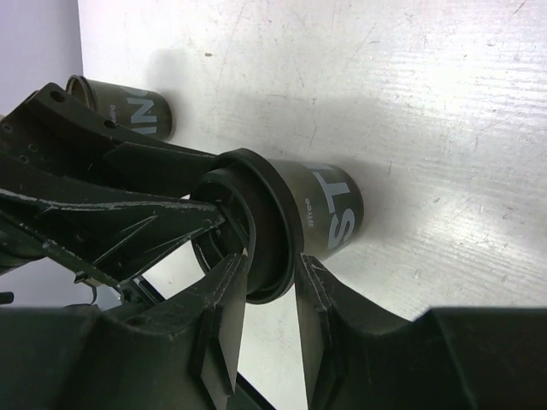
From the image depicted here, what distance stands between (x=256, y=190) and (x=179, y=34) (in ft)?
0.939

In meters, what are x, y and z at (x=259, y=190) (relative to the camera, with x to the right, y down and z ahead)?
(-0.006, -0.007, 0.172)

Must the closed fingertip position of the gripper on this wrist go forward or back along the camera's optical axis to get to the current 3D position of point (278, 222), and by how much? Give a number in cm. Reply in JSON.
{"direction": "forward", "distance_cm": 2.1}

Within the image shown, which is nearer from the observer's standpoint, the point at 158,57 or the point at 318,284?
the point at 318,284

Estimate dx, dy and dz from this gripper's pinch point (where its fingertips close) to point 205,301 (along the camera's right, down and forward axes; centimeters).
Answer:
(-1.4, 0.7, -6.3)

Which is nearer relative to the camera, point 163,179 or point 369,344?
point 369,344

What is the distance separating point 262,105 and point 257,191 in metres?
0.150

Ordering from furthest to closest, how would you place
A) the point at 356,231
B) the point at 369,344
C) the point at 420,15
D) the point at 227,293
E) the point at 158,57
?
the point at 158,57 → the point at 356,231 → the point at 420,15 → the point at 227,293 → the point at 369,344

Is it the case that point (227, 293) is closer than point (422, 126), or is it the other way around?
point (227, 293)

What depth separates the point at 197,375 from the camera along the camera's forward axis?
0.061 metres

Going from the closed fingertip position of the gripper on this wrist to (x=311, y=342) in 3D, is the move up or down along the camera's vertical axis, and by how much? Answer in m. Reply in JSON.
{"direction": "down", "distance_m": 0.022}

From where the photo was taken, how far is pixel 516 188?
17.5 centimetres

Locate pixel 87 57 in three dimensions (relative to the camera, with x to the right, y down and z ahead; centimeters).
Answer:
(-31.9, -25.3, 57.6)

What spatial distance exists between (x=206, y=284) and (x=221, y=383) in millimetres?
27

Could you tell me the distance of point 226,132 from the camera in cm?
34.0

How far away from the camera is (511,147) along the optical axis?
17.4 cm

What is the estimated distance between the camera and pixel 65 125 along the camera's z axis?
7.84 inches

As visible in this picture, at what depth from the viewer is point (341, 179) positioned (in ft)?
0.755

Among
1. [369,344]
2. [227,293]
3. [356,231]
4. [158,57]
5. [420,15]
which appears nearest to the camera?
[369,344]

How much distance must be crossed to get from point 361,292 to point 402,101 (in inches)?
5.51

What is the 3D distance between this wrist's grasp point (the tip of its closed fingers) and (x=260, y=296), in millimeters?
50

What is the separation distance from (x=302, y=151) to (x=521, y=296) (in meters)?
0.172

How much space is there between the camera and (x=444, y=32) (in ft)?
0.614

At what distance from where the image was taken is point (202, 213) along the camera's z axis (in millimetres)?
188

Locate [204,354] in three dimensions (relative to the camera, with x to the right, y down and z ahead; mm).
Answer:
(-13, 30, 67)

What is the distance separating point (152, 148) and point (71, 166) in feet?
0.171

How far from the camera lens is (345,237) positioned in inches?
8.74
